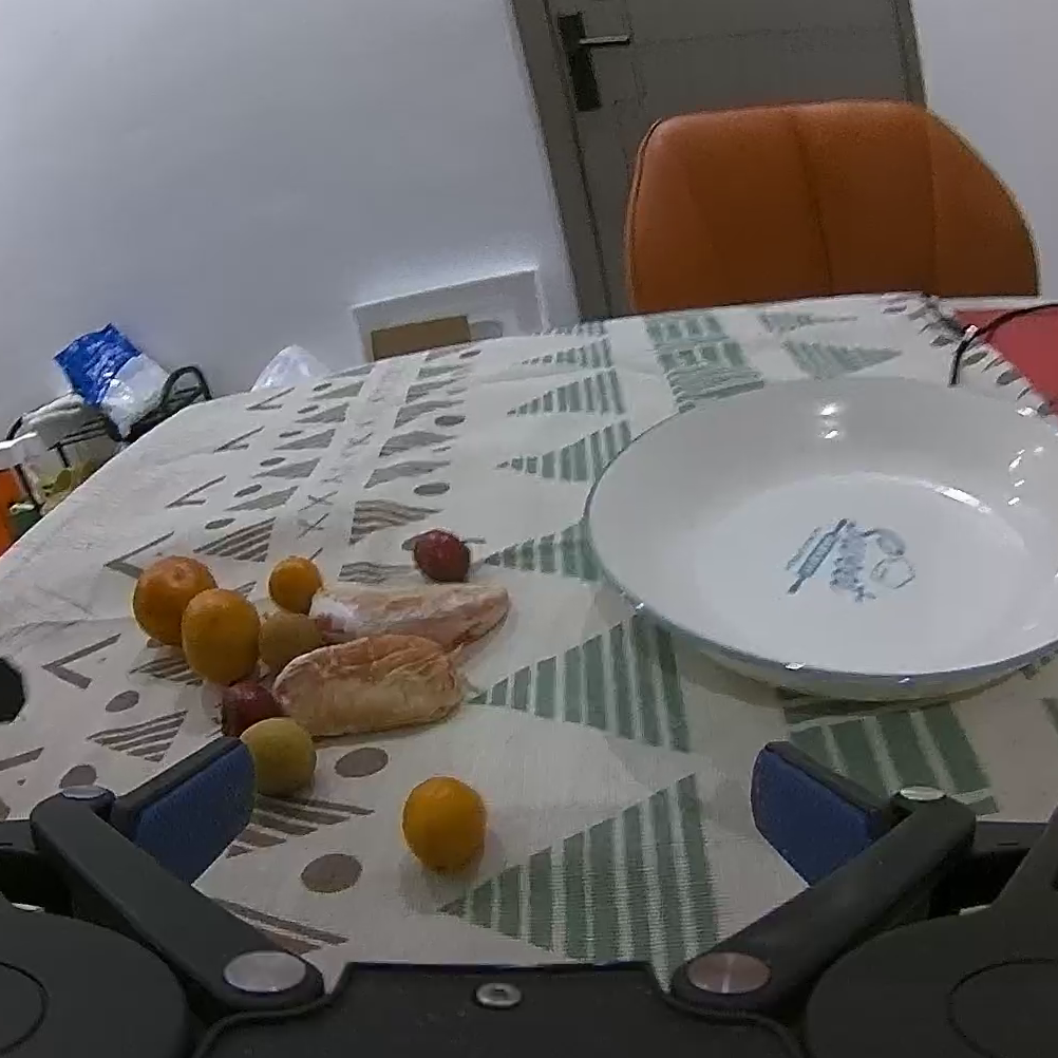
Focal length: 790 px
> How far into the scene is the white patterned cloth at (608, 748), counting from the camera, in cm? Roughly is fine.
I'd say 24 cm.
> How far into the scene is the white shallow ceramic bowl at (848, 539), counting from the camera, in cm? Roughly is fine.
I'd say 29 cm.
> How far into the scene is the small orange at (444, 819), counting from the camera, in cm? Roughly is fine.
I'd say 21 cm.
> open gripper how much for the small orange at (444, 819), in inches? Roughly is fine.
My estimate is 1 in.
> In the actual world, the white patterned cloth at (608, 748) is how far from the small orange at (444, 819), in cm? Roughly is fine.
About 6 cm apart.
